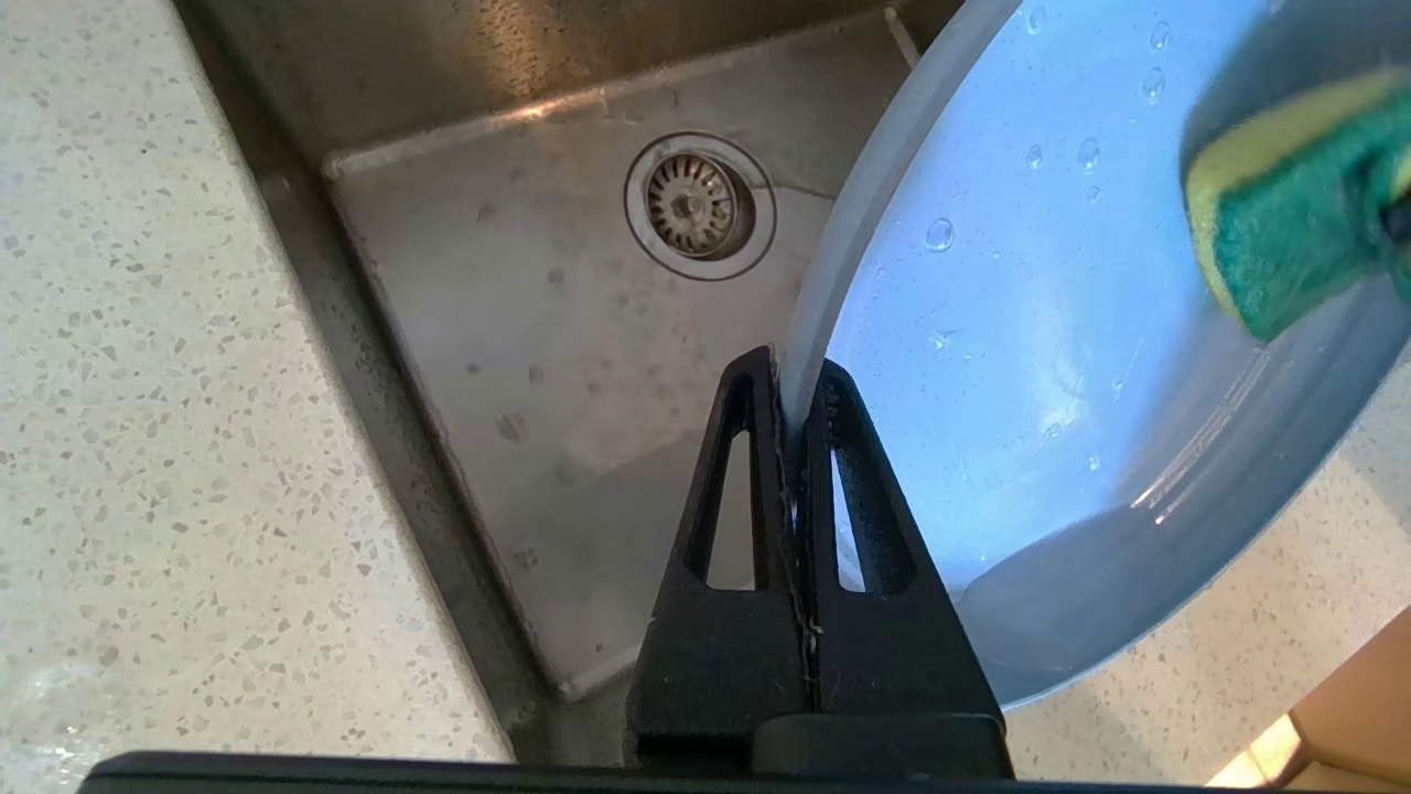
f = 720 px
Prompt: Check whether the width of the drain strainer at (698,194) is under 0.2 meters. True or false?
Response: true

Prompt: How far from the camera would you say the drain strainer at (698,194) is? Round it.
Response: 55 centimeters

